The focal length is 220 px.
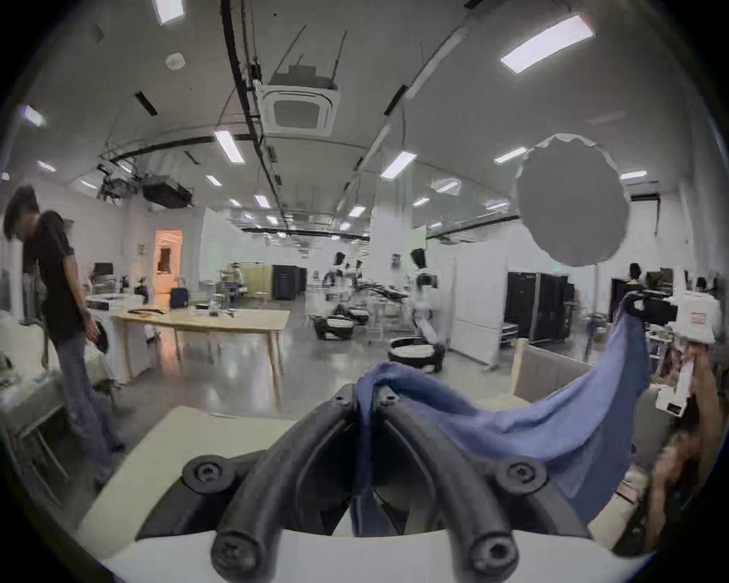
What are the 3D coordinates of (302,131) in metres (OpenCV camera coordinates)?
(-0.920, -2.373, 2.522)

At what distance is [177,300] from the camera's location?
166.5 centimetres

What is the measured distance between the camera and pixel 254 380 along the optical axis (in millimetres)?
2033

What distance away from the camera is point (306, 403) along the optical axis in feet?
5.847

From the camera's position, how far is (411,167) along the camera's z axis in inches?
234.81

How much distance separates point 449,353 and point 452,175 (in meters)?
6.530

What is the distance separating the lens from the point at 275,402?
161.1cm

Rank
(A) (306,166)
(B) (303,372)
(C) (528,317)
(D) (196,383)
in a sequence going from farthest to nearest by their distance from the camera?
1. (A) (306,166)
2. (C) (528,317)
3. (B) (303,372)
4. (D) (196,383)

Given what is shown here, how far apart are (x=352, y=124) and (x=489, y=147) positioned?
3.897 metres

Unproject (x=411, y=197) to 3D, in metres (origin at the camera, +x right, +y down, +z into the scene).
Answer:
(1.417, -2.853, 6.030)

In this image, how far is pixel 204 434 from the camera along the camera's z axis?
2.075ft

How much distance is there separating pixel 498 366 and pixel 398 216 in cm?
479.4

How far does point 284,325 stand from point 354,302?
3.628m

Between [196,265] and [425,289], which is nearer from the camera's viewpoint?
[425,289]

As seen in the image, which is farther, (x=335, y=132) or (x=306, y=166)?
(x=306, y=166)

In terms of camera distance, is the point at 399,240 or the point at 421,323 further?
the point at 399,240

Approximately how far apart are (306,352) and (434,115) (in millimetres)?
5777

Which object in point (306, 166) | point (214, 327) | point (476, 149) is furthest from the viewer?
point (306, 166)

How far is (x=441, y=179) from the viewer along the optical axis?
7063mm

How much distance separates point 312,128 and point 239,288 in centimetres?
535.5

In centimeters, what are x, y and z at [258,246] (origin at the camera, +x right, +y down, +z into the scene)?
(-405.2, -172.8, 746.8)

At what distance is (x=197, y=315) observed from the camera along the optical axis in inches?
60.15

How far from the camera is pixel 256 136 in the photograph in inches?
116.16
